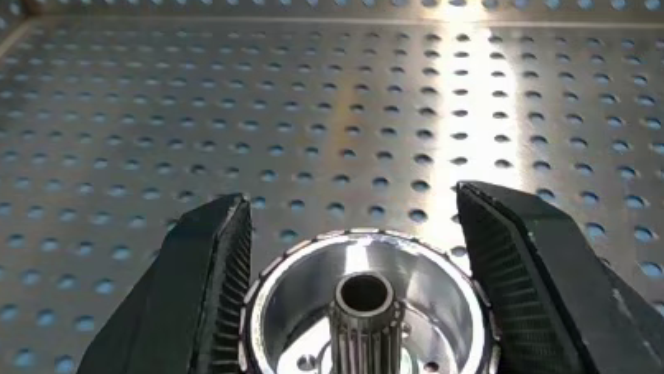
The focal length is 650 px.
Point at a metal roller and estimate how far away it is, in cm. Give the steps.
Pixel: (369, 348)
Edge pixels: (243, 371), (495, 371)
Apparent size = 495 − 243 = 252 px
Physical size ≈ 3.1 cm
Distance from the camera = focal length × physical size / apparent size = 650 × 3.1 / 252 = 8.0 cm
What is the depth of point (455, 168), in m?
0.250
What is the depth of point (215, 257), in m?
0.079
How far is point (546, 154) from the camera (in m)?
0.251
